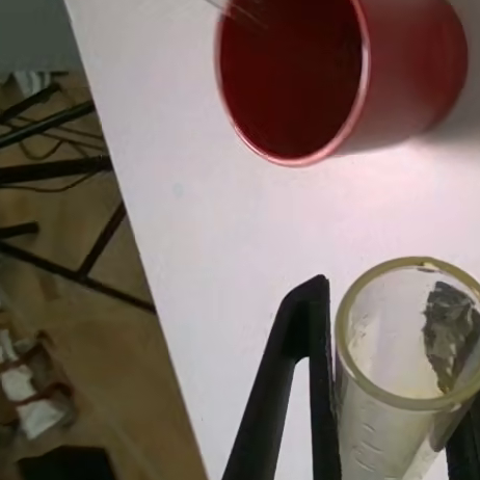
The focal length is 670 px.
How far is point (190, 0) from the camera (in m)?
0.414
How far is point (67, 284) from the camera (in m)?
2.102
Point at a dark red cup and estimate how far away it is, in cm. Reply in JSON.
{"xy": [341, 47], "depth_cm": 32.1}
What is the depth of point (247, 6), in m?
0.275
